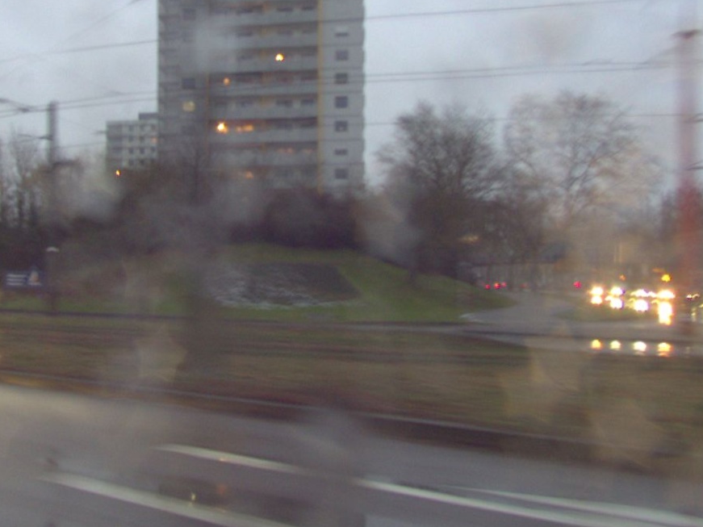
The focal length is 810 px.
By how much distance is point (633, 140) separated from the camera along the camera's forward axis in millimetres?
82366

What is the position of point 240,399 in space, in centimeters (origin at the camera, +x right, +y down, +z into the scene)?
(-122, 146, 883)

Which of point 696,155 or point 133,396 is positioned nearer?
point 133,396

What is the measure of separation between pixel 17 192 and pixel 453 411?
53.9 metres

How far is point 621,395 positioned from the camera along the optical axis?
420 inches

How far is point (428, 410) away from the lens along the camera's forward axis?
850 centimetres

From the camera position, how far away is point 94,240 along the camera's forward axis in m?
47.3

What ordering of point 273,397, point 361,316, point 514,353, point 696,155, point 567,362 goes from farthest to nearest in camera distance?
point 361,316
point 696,155
point 514,353
point 567,362
point 273,397

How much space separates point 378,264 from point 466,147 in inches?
399

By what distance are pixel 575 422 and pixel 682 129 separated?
25.1 metres

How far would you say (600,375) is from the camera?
13.9 metres

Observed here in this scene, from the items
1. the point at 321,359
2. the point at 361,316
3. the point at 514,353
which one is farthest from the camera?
the point at 361,316

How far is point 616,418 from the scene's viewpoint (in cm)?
833

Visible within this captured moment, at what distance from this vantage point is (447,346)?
71.2 ft

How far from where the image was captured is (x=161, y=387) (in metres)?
9.89

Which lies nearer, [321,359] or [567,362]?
[321,359]

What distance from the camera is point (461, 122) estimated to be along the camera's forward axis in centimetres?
8254

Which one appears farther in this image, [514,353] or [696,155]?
[696,155]

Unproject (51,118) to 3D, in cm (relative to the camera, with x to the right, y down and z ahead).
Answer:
(-1168, -556, 3005)

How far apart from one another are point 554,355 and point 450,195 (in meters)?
33.0

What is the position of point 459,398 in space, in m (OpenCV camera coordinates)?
(1.19, 1.49, 9.57)

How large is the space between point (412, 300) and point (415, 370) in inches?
1485

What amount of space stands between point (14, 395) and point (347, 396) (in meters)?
4.53
